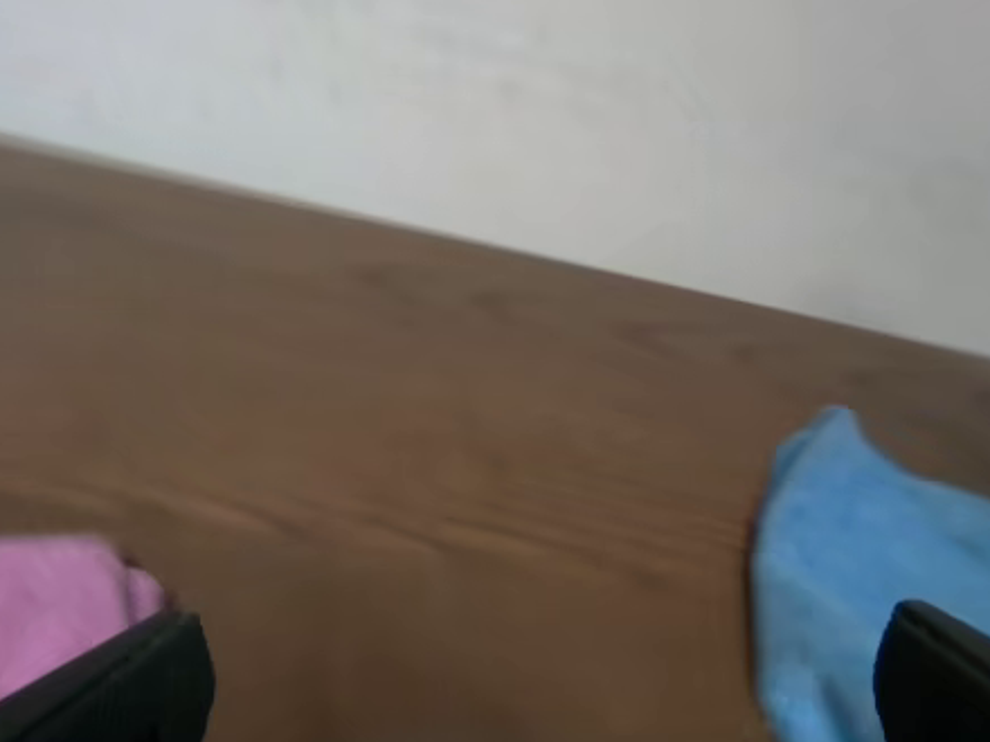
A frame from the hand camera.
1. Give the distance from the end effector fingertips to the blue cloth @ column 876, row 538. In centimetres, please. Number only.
37.3
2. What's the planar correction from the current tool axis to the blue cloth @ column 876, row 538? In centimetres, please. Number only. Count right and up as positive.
[19.4, -18.6]
